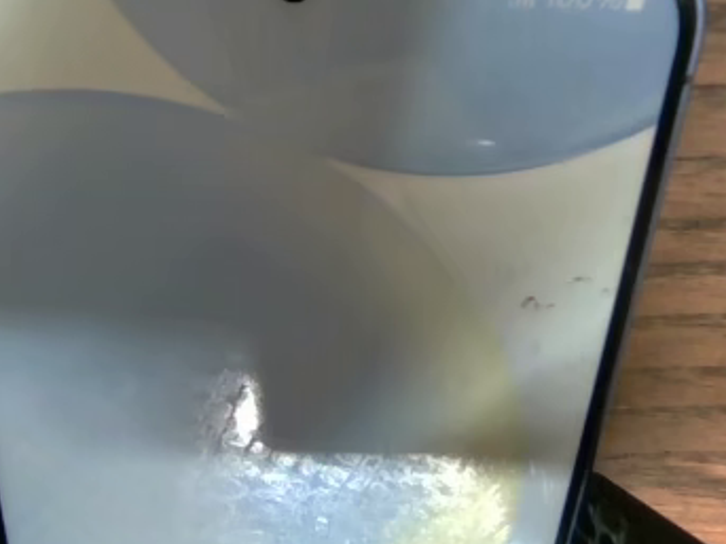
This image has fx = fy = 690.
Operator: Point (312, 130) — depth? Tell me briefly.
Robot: The camera sees point (312, 130) at a depth of 0.073 meters.
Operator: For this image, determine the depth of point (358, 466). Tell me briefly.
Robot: The camera sees point (358, 466) at a depth of 0.091 meters.
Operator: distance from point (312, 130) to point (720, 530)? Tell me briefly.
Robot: The distance of point (312, 130) from point (720, 530) is about 0.084 meters.
